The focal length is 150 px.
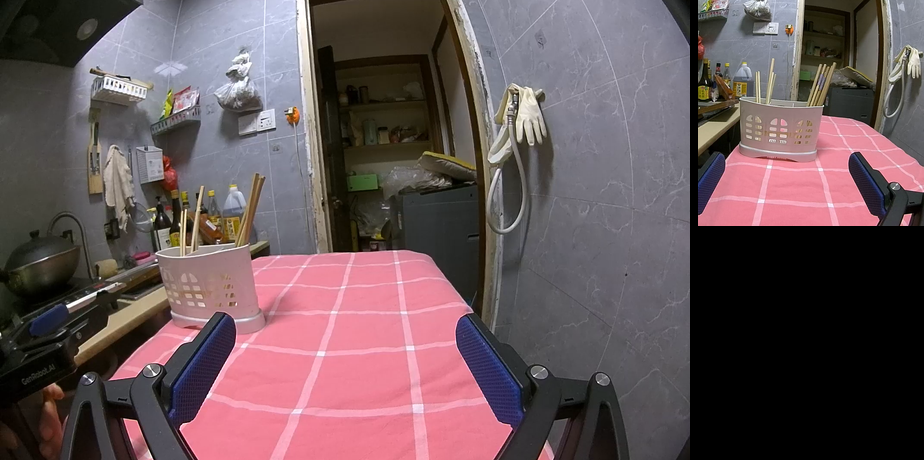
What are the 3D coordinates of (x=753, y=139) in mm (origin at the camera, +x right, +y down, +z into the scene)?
(-126, 60, 316)

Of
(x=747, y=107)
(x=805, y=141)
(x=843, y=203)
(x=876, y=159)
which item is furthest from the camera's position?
(x=876, y=159)

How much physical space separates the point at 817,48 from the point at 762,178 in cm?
227.8

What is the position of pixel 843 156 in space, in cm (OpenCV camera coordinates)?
(8.8, 11.3, 38.2)

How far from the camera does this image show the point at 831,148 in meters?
0.422

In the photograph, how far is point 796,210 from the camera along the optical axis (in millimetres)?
190

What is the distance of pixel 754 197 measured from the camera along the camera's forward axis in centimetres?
19.9

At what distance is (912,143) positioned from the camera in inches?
34.82

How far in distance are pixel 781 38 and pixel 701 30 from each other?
25.44 inches

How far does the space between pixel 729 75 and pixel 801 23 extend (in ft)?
2.060

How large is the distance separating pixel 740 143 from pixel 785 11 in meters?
0.957

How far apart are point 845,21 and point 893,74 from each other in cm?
161.0

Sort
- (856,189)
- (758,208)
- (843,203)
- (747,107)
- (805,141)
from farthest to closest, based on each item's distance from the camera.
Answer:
1. (805,141)
2. (747,107)
3. (856,189)
4. (843,203)
5. (758,208)

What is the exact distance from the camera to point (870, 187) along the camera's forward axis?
80 mm

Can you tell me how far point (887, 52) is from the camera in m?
1.056

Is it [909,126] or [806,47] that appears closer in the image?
[909,126]

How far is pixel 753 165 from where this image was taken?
0.290 meters

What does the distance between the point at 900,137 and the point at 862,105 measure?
1.901 feet

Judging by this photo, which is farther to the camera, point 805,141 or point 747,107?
point 805,141

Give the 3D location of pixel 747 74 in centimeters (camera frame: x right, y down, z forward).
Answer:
(-39.5, -24.7, 88.0)

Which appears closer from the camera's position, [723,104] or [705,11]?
[723,104]

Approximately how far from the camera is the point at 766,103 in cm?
35.2

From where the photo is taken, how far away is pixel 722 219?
139 mm
